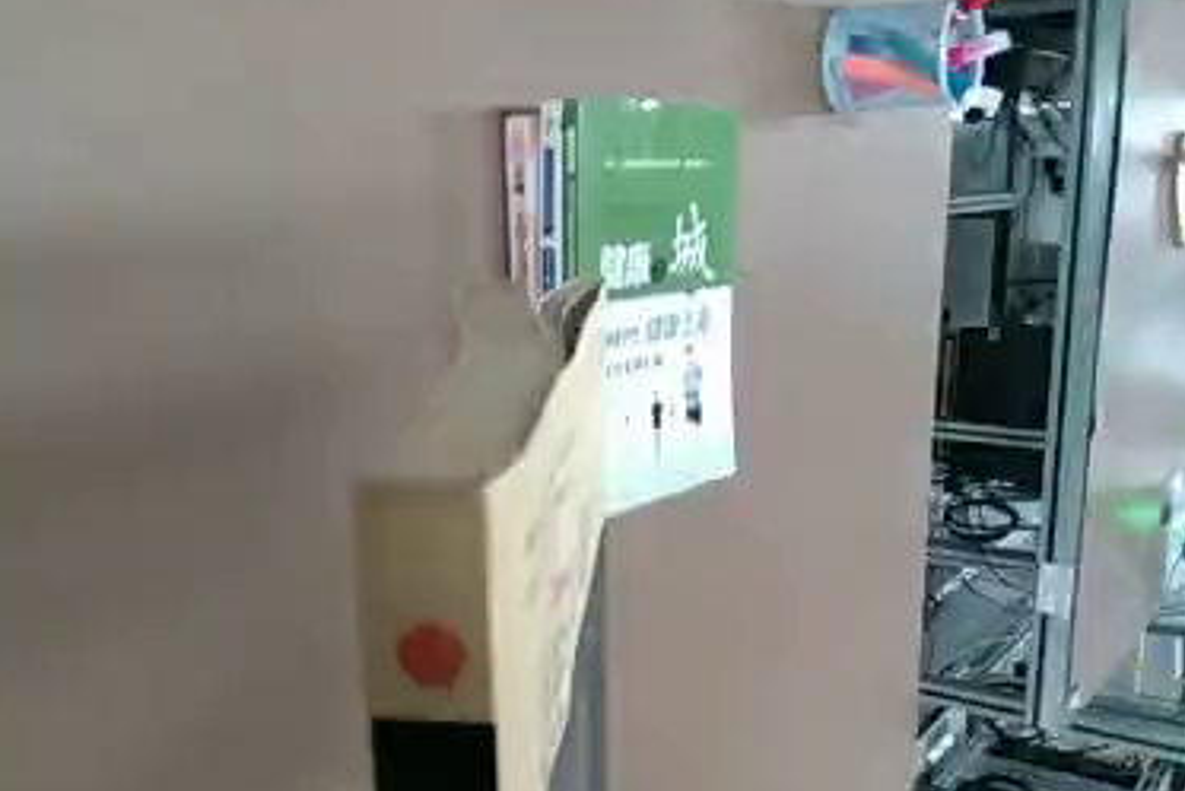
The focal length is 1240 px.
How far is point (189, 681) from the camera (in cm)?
56.2
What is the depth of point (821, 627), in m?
1.121
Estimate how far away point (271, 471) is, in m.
0.582
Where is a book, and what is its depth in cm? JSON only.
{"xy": [481, 509], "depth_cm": 8.8}
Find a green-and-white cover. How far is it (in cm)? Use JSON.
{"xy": [652, 166], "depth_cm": 71.7}
